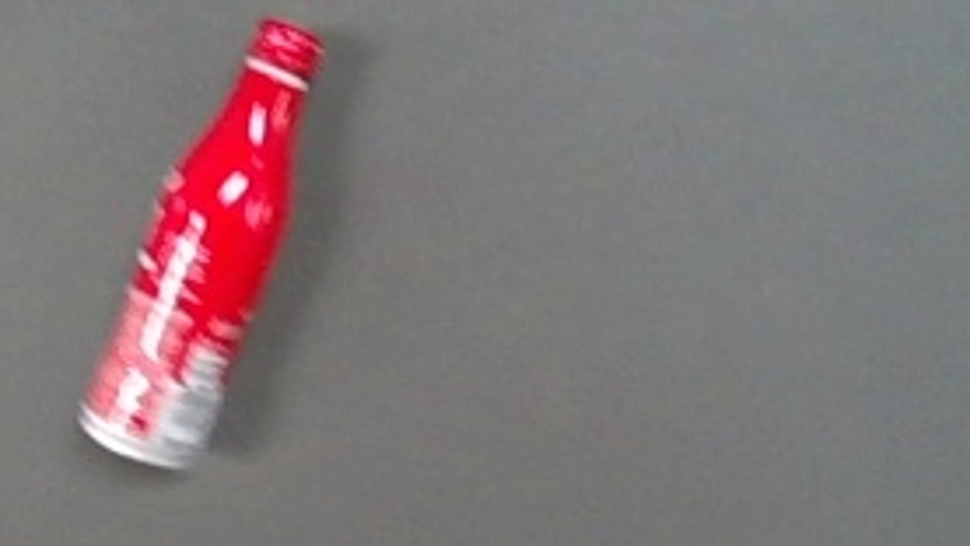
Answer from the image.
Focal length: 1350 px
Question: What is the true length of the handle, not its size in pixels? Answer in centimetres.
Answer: not in view

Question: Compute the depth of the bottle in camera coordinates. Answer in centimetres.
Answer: 53.8

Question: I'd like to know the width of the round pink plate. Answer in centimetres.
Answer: not in the image

